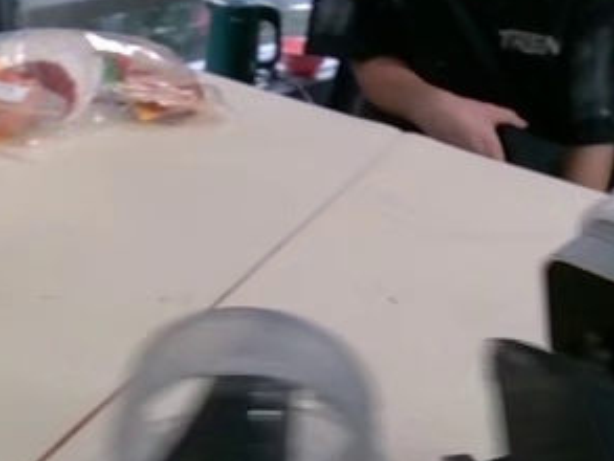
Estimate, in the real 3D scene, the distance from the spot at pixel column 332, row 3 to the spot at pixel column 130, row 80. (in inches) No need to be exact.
21 inches or so.
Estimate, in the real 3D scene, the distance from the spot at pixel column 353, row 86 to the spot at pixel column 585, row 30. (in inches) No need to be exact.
13 inches or so.
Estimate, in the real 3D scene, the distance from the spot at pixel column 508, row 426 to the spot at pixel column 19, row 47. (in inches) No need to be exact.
24 inches or so.
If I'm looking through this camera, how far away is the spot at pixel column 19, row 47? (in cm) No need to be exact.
The spot at pixel column 19, row 47 sits about 64 centimeters away.
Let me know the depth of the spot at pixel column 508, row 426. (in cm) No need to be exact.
It's about 10 centimeters away.
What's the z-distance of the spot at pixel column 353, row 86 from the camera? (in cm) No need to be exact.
That's 121 centimeters.
